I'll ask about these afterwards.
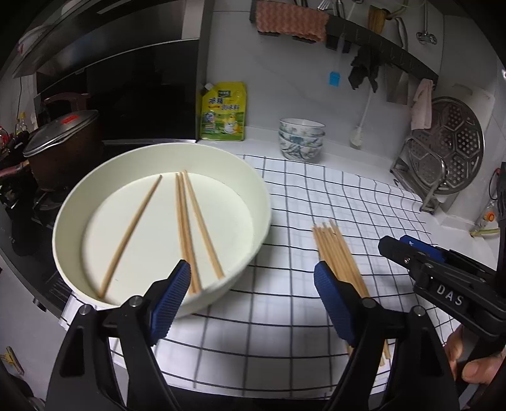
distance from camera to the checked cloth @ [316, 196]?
The camera is 38.0 centimetres from the checked cloth @ [316, 196].

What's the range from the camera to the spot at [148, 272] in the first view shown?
19.4 centimetres or so.

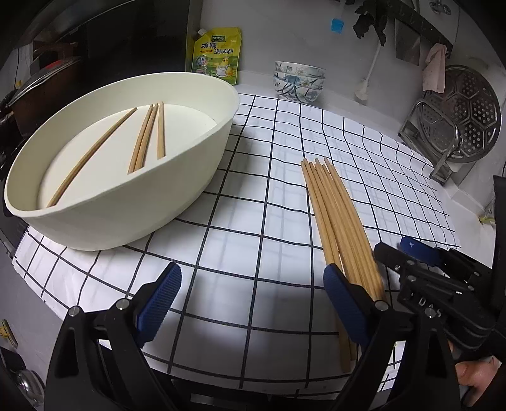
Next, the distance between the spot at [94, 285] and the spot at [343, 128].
Looks like 45.2 centimetres.

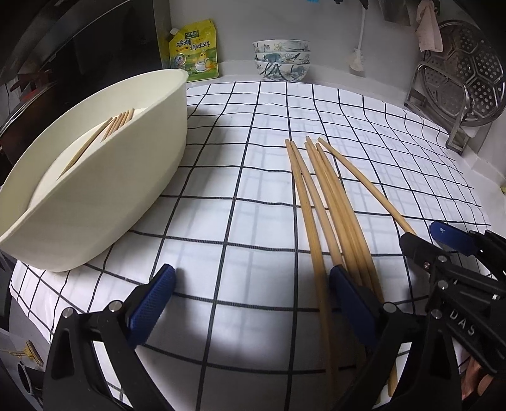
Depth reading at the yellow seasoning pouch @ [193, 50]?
Its depth is about 34.2 centimetres.

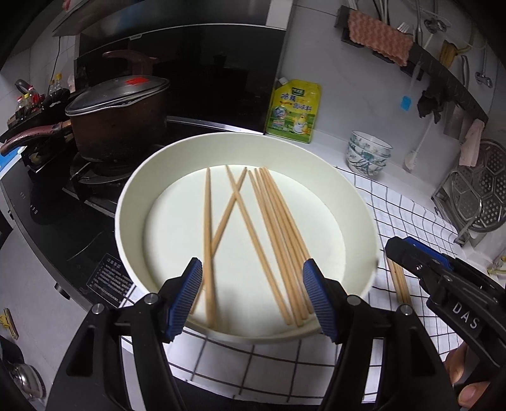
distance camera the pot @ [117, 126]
Close to 20.1 centimetres.

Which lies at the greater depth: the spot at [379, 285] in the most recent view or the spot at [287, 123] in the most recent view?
The more distant is the spot at [287, 123] in the most recent view.

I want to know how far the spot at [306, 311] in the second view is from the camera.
It's 13.3 centimetres away.

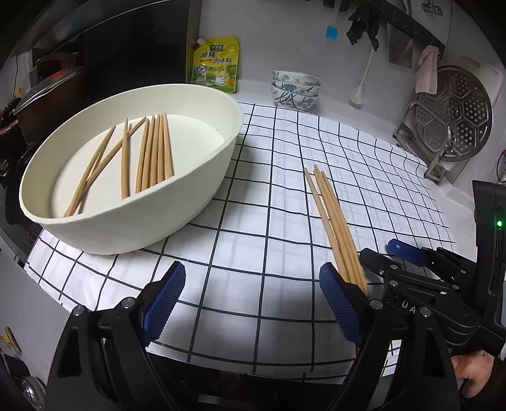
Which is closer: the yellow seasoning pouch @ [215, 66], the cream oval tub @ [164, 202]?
Closer: the cream oval tub

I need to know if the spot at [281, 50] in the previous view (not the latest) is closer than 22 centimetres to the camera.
Nope

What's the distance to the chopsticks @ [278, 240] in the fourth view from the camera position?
Depth: 22.4 centimetres.

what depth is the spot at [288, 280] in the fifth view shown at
It's roughly 16.4 centimetres from the lens.

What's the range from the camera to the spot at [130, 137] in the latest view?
Estimated at 23.6 centimetres.

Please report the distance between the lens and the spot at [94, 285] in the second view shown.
About 11.1 centimetres.

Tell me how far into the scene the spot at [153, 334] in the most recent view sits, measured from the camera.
About 6.4 centimetres.

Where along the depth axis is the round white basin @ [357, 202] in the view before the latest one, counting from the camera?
23.4 centimetres or so.

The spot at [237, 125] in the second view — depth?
Estimated at 28.9 centimetres.

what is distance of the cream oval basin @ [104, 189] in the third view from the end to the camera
8.5 centimetres, roughly.

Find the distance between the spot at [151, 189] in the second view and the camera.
It's roughly 10.3 centimetres from the lens.

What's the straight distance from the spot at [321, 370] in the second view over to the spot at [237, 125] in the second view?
About 32.8 centimetres, straight-line.

